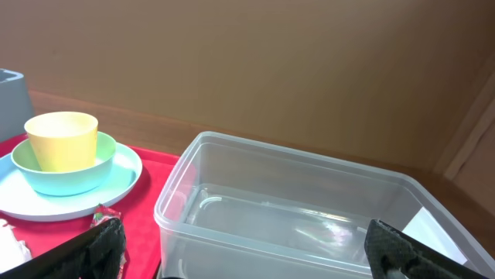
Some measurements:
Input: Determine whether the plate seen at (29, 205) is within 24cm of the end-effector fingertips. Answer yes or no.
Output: no
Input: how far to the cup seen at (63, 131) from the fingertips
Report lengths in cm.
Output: The cup seen at (63, 131) is 31.2cm away.
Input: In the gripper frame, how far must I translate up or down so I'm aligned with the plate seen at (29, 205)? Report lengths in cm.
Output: You'd move 12.7cm down.
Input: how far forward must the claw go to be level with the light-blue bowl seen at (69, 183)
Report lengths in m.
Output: 0.182m from the fingertips.
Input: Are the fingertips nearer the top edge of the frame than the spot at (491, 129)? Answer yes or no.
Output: No.
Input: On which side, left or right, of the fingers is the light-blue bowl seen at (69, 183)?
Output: Left, I think.
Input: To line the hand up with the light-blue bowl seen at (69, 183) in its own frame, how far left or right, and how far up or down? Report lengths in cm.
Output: It's 21.7cm to the left and 10.6cm down.
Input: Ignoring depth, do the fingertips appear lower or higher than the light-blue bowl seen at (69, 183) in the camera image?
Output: In the camera image, the fingertips appear lower than the light-blue bowl seen at (69, 183).
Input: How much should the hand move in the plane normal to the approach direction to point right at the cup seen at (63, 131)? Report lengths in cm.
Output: It's 22.6cm to the left and 4.8cm down.
